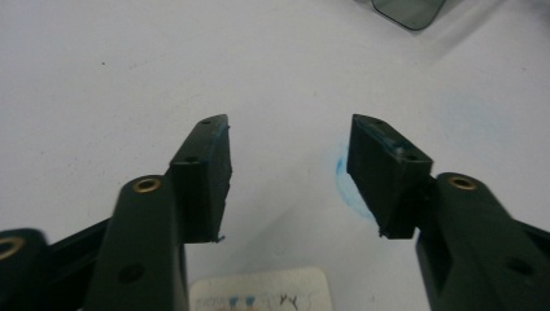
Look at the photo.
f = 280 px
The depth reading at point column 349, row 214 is 14.5cm.
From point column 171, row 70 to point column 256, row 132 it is 7.5cm.
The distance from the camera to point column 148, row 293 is 4.8cm.
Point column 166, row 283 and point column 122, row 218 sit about 2.3cm from each other.
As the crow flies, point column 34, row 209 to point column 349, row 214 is 15.1cm.
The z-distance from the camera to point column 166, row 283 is 5.0cm.
